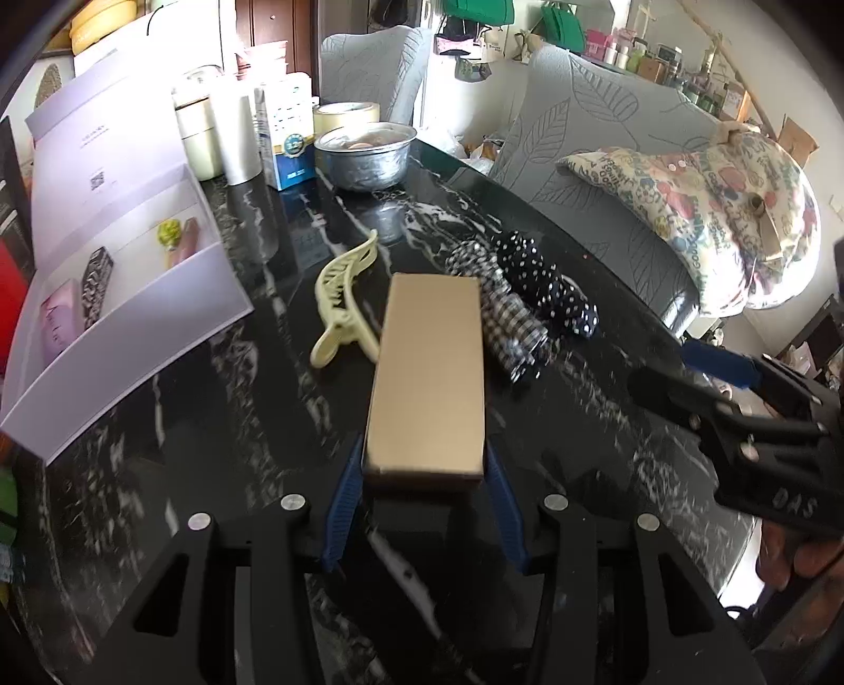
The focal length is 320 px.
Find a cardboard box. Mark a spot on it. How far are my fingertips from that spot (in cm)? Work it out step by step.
Where the fingertips would meet: at (419, 441), depth ≈ 13.1 cm
Cardboard box: at (426, 408), depth ≈ 11.6 cm
Forward = object depth - fingertip depth = 11.6 - 13.1 = -1.5 cm
Right of the fingertips ≈ 0.2 cm
Down from the fingertips ≈ -1.6 cm
Distance = √(forward² + right² + down²) = √((-1.5)² + 0.2² + (-1.6)²) = 2.2 cm
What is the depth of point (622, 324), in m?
0.212
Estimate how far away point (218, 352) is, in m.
0.173
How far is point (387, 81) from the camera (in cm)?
44.0
